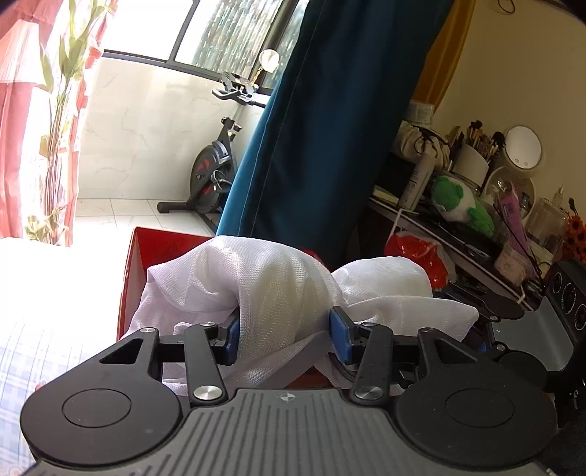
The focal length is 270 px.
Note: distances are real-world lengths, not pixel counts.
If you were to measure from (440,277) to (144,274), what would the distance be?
1.822ft

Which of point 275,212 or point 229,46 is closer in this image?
point 275,212

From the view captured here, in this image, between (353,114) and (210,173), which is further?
(210,173)

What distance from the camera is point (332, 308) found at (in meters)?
0.137

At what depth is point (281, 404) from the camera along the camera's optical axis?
2.20 inches

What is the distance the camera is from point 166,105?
163.9cm

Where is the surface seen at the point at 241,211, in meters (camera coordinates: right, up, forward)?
(-0.099, 0.076, 0.573)

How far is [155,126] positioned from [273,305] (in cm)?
203.1

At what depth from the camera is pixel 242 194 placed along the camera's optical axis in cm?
56.3

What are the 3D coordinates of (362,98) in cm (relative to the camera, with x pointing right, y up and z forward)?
(14.4, 29.0, 46.5)

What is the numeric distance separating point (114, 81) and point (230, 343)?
1.996 metres

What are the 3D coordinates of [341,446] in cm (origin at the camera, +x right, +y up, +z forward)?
(1.1, -3.9, 4.3)

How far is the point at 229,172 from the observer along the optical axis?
1608mm

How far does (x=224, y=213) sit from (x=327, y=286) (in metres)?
0.524

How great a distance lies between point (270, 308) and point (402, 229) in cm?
57.9

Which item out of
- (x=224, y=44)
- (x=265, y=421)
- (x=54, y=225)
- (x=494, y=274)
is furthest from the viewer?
(x=224, y=44)

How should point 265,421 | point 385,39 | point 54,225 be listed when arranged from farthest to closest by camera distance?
1. point 54,225
2. point 385,39
3. point 265,421

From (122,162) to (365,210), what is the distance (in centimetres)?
177.2

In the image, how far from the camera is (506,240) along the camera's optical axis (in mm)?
599

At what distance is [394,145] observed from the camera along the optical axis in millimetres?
675

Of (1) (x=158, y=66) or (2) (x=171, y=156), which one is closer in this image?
(1) (x=158, y=66)

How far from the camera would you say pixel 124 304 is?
0.231 metres

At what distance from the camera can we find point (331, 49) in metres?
0.422
